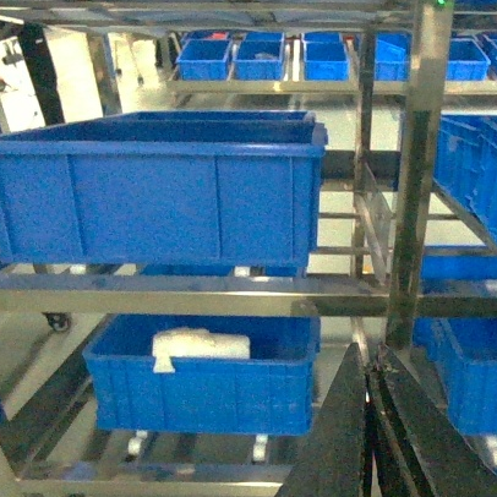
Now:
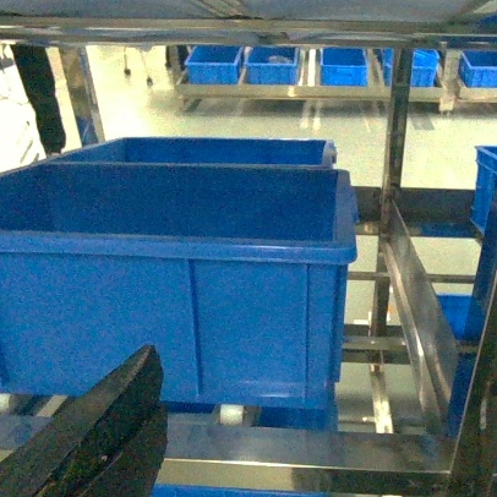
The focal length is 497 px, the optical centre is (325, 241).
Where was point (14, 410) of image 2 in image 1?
[90, 273]
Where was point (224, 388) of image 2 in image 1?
[237, 250]
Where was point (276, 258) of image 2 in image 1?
[272, 153]
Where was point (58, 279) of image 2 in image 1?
[126, 174]
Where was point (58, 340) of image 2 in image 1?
[123, 220]
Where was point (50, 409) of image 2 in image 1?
[116, 271]
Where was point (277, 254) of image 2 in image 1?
[273, 149]
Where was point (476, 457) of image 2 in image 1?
[404, 279]
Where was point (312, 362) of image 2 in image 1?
[297, 231]
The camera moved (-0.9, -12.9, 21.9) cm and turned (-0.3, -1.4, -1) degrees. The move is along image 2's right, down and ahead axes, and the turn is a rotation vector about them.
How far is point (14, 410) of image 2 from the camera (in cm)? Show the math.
Same point in image 1: (90, 273)
Lens distortion: small
With the camera's turn undone = (90, 273) rotated by (0.3, 1.4, 1) degrees = (104, 266)
Parallax in y = 266 - 410 = -144 px
Pixels from centre = 266 - 241 = 25 px
Depth = (focal length * move down - pixels from centre * move ahead) / parallax = (497 * (-12.9) - 25 * 21.9) / (-144) = (-6411.3 - 547.5) / (-144) = -6958.8 / (-144) = 48.3 cm
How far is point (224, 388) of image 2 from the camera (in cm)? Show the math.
Same point in image 1: (237, 250)
Lens distortion: small
With the camera's turn undone = (237, 250) rotated by (0.3, 1.4, 1) degrees = (249, 246)
Parallax in y = 246 - 388 = -142 px
Pixels from centre = 246 - 241 = 5 px
Depth = (focal length * move down - pixels from centre * move ahead) / parallax = (497 * (-12.9) - 5 * 21.9) / (-142) = (-6411.3 - 109.5) / (-142) = -6520.8 / (-142) = 45.9 cm
